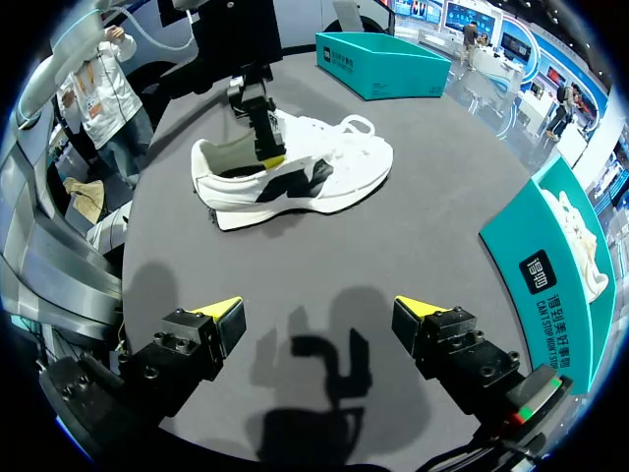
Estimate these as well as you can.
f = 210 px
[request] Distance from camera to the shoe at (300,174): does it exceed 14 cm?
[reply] yes
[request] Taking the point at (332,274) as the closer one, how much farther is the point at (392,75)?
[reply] approximately 14.9 cm
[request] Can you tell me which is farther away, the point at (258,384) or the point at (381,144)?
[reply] the point at (381,144)
